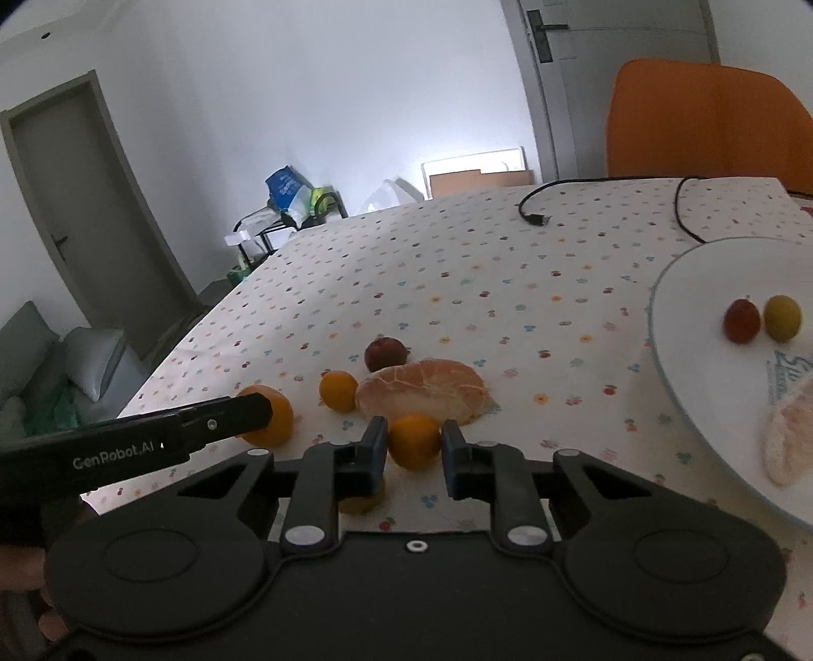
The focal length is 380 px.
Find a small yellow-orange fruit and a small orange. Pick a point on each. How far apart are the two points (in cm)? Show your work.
Small yellow-orange fruit: at (338, 389), depth: about 21.5 cm
Small orange: at (414, 440), depth: about 12.9 cm
Gap across the image: about 4.5 cm
Depth gap = 21.5 - 12.9 = 8.6 cm
Distance = sqrt(gap across the image^2 + depth gap^2) = sqrt(4.5^2 + 8.6^2) = 9.7 cm
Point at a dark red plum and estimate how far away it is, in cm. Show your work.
Position in the image: (385, 354)
Opposite edges: (363, 357), (406, 346)
Size in the image = sqrt((406 - 363)^2 + (357 - 346)^2) = 44 px
True size: about 2.7 cm
Depth = focal length * true size / size in the image = 380 * 2.7 / 44 = 23.3 cm
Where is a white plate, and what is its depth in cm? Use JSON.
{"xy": [676, 316], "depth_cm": 15.9}
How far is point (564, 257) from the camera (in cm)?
28.4
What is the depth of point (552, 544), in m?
0.053
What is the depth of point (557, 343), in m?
0.213
